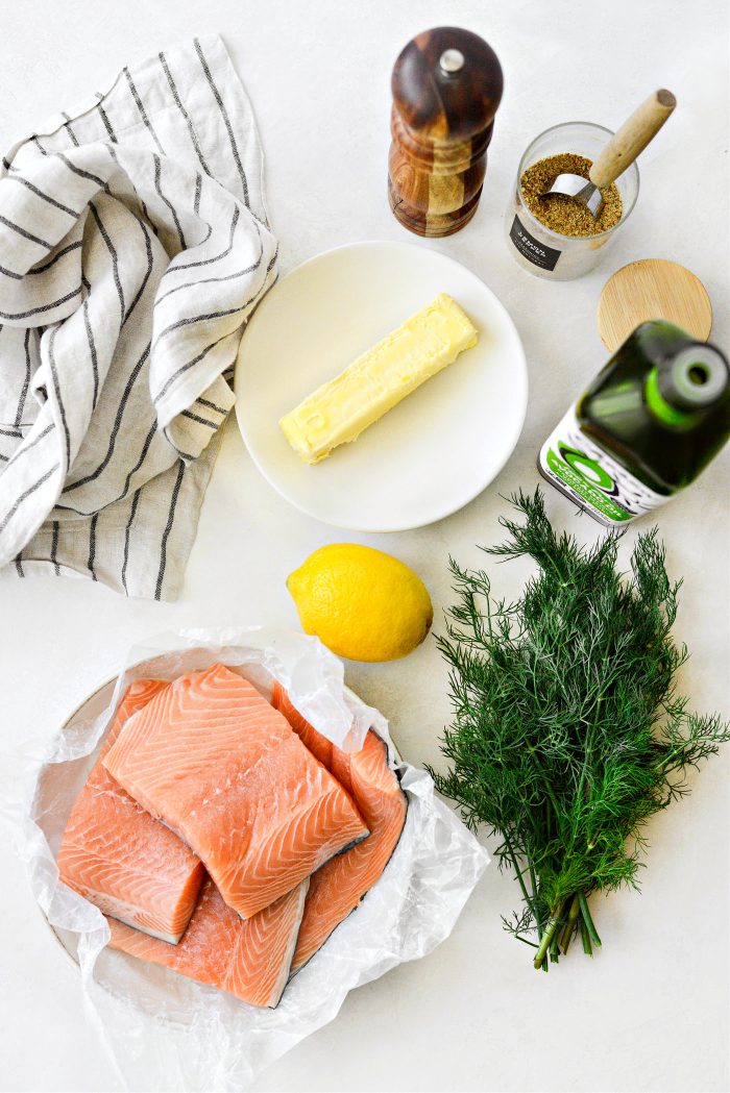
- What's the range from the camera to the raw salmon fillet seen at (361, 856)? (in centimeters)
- 66.6 centimetres
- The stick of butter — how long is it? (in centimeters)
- 11.8 centimetres
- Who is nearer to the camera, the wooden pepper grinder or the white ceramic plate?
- the wooden pepper grinder
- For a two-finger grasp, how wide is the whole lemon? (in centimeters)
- 6.0 centimetres
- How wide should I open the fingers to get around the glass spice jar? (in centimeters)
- 6.4 centimetres
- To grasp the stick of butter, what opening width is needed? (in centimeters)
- 3.2 centimetres
